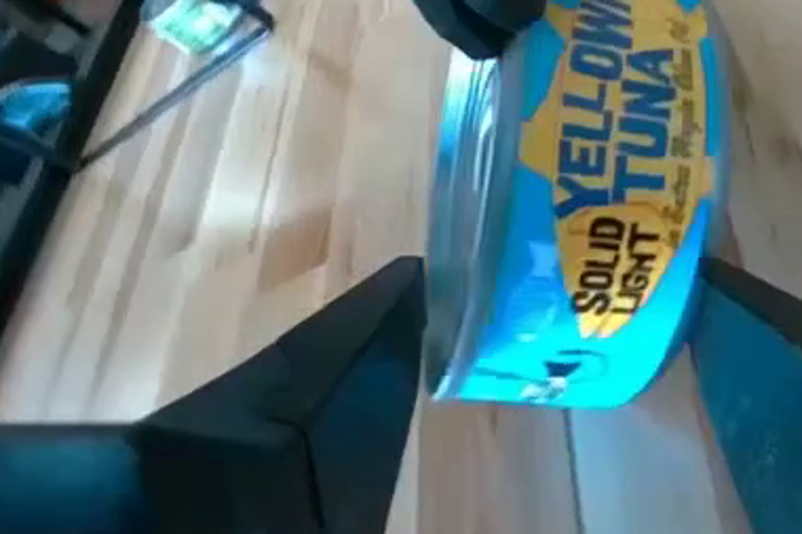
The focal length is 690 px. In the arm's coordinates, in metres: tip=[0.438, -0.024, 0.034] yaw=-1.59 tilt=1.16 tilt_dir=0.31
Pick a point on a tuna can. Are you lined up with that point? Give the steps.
Tuna can: at (577, 197)
Where the gripper would land if lowered vertically: (563, 289)
Offset right in the image ≈ 0.017 m
Offset up in the image ≈ -0.003 m
Image right, in the arm's axes = (cos(yaw), sin(yaw)) = (cos(-1.59), sin(-1.59)) = (-0.019, -1.000)
Image up, in the arm's axes = (-sin(yaw), cos(yaw)) = (1.000, -0.019)
Move = offset right · image right + offset up · image up = 0.017 · (-0.019, -1.000) + (-0.003) · (1.000, -0.019) = (-0.003, -0.017) m
New position = tip + move = (0.438, -0.024) + (-0.003, -0.017) = (0.435, -0.041) m
Distance to move = √((-0.003)² + (-0.017)²) = 0.017 m
Lined up (within 0.02 m)? 0.017 < 0.02, so yes
